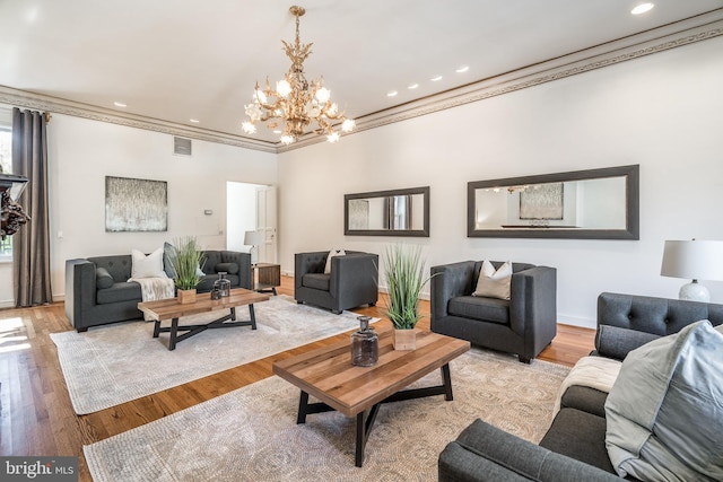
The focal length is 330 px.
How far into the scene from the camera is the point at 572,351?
313 centimetres

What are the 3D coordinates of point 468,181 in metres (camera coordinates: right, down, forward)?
(1.52, -0.85, 4.76)

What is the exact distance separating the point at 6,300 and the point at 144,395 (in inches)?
171

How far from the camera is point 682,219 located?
3.28 m

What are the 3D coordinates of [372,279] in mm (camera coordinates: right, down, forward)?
(159, 569, 4949)

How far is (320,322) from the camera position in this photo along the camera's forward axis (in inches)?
163

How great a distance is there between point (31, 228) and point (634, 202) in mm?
7719

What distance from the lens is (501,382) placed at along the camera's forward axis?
2.54 m

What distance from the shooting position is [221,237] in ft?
23.2

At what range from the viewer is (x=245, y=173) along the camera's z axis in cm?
744

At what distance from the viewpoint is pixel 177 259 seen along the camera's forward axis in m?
3.60

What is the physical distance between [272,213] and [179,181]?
208 centimetres

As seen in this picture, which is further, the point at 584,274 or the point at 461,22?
the point at 584,274

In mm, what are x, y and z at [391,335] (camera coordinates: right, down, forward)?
(214, 678, 2387)

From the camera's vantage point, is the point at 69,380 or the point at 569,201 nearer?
the point at 69,380

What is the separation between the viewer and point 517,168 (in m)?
4.30

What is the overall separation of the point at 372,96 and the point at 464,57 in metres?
1.58

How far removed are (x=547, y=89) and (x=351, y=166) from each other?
3.35 m

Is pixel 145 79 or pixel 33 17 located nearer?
pixel 33 17

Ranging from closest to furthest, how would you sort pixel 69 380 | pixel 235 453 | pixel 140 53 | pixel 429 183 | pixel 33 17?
pixel 235 453 < pixel 69 380 < pixel 33 17 < pixel 140 53 < pixel 429 183

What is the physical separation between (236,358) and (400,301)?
1.79 m

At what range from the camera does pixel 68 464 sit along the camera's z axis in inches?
64.5

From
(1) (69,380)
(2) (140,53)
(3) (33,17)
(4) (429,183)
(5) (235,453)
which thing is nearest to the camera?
(5) (235,453)
